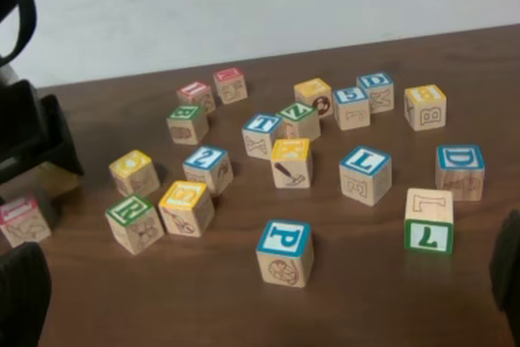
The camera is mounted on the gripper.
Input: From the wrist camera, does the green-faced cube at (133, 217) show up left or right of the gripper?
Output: left
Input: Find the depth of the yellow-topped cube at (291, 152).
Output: around 36.7 cm
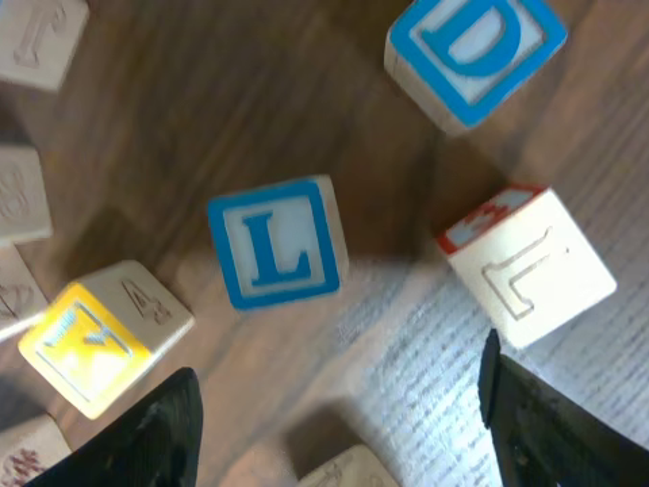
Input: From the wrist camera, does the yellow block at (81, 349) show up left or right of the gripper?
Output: left
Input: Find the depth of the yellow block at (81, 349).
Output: around 12.2 cm
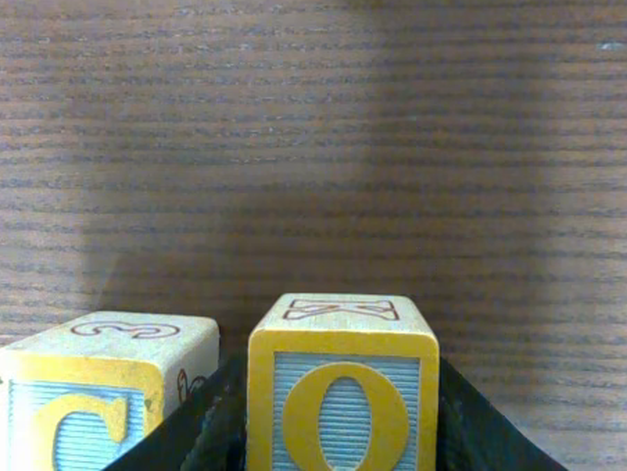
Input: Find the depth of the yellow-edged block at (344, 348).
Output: around 7.1 cm
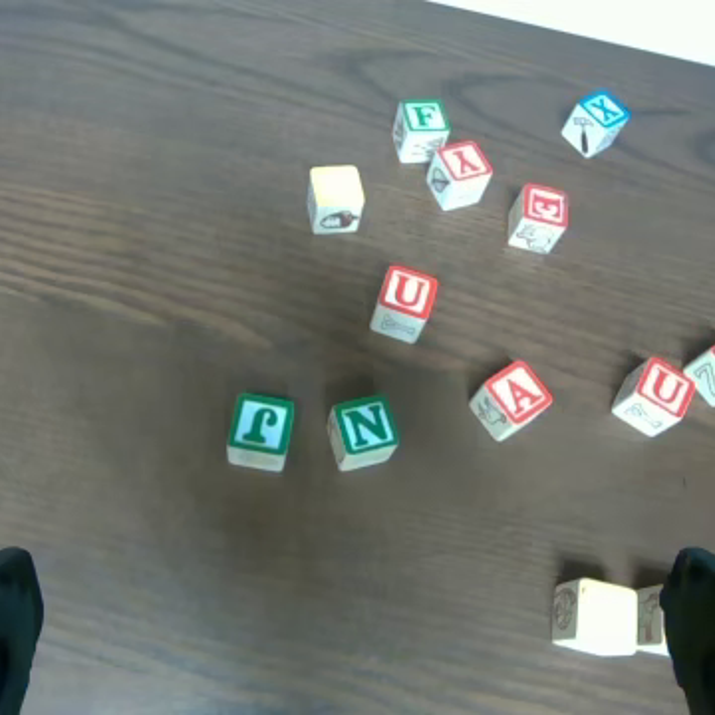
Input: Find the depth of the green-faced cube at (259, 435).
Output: around 32.6 cm
